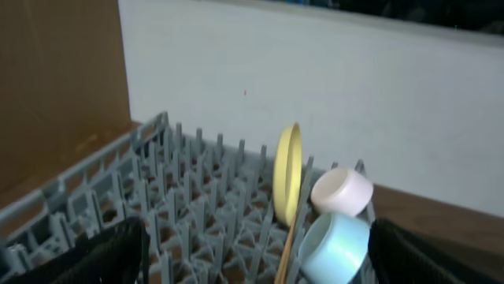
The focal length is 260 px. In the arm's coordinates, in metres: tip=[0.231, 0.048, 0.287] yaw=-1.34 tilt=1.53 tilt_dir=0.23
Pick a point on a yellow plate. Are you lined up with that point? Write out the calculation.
Yellow plate: at (282, 210)
Spot straight below the gripper: below the picture
Error right in the picture ≈ 0.076 m
Error up in the picture ≈ 0.240 m
Picture right, in the arm's axes = (cos(yaw), sin(yaw)) = (cos(-1.34), sin(-1.34)) = (0.229, -0.973)
Picture up, in the arm's axes = (-sin(yaw), cos(yaw)) = (0.973, 0.229)
Move = error right × picture right + error up × picture up = 0.076 × (0.229, -0.973) + 0.240 × (0.973, 0.229) = (0.251, -0.019) m
Goal = tip + move = (0.231, 0.048) + (0.251, -0.019) = (0.482, 0.029) m
Distance to move = √(0.251² + (-0.019)²) = 0.252 m
Lined up (within 0.02 m)? 0.252 ≥ 0.02, so no
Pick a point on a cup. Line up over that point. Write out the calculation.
Cup: at (333, 248)
Spot straight below the gripper: below the picture
Error right in the picture ≈ 0.129 m
Error up in the picture ≈ 0.151 m
Picture right, in the arm's axes = (cos(yaw), sin(yaw)) = (cos(-1.34), sin(-1.34)) = (0.229, -0.973)
Picture up, in the arm's axes = (-sin(yaw), cos(yaw)) = (0.973, 0.229)
Move = error right × picture right + error up × picture up = 0.129 × (0.229, -0.973) + 0.151 × (0.973, 0.229) = (0.176, -0.091) m
Goal = tip + move = (0.231, 0.048) + (0.176, -0.091) = (0.407, -0.043) m
Distance to move = √(0.176² + (-0.091)²) = 0.198 m
Lined up before moving (within 0.02 m)? 0.198 ≥ 0.02, so no
